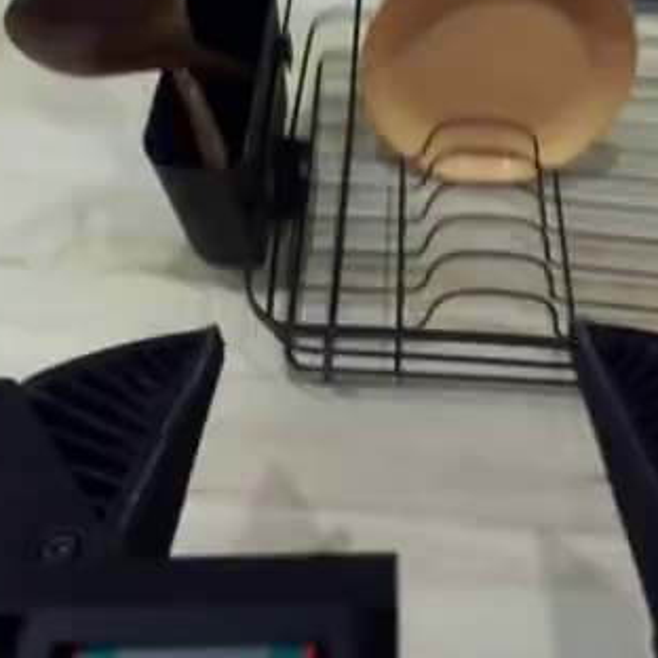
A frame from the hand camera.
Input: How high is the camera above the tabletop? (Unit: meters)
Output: 0.424
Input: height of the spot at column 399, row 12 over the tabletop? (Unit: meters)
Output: 0.111
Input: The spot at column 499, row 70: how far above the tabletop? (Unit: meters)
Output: 0.073
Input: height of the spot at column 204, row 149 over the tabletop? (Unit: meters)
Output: 0.095
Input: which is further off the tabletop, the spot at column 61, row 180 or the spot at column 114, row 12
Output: spot at column 114, row 12
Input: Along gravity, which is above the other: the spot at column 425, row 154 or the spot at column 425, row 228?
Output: spot at column 425, row 154
